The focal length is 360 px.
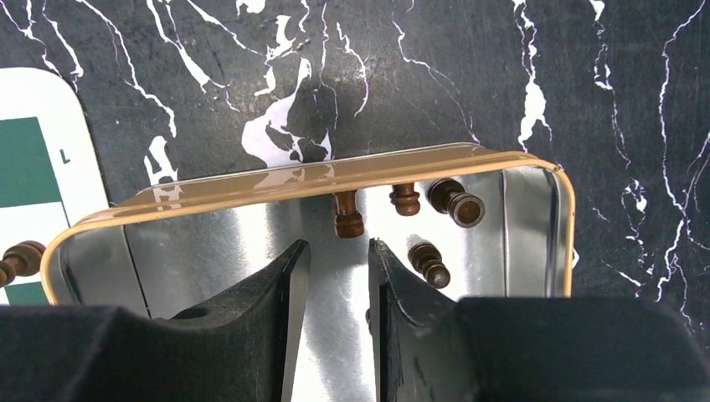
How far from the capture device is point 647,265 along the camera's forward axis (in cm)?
20.5

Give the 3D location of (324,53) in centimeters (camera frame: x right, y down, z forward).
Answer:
(-1.4, -6.7, 16.0)

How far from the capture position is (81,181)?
162 millimetres

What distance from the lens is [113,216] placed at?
11.5 centimetres

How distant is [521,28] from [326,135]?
10.3cm

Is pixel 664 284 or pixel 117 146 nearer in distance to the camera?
pixel 117 146

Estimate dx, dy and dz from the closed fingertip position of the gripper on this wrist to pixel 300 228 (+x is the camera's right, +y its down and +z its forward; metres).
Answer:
(-0.019, -0.006, 0.027)

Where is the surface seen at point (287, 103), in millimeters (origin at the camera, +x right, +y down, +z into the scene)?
(-31, -46, 163)

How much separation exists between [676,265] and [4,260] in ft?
1.125

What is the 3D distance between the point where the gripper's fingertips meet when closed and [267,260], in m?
0.047

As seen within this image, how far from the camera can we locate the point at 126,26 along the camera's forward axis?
0.149m

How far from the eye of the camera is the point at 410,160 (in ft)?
0.478

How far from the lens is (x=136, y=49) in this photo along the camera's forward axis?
0.498 ft

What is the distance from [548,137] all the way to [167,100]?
0.181m

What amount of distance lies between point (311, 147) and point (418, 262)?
0.074 m

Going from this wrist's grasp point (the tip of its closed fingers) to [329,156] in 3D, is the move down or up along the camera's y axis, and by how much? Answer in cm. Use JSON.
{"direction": "up", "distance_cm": 4.0}

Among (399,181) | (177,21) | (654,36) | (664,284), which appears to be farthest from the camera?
(664,284)

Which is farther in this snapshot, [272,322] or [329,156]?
[329,156]

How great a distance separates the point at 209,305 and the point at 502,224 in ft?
0.495

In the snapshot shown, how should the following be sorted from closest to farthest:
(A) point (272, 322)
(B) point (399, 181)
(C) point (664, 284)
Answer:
(A) point (272, 322), (B) point (399, 181), (C) point (664, 284)

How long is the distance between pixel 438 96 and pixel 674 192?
0.144 metres

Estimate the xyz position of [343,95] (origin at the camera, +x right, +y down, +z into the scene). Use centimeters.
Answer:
(-0.5, -5.0, 16.5)

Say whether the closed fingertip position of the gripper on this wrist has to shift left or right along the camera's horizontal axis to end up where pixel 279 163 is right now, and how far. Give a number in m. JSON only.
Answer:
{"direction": "left", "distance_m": 0.028}

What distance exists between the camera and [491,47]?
167 mm

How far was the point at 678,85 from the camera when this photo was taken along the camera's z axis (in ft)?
0.592

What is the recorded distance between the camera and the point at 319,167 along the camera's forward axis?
159 millimetres

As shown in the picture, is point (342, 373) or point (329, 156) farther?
point (342, 373)
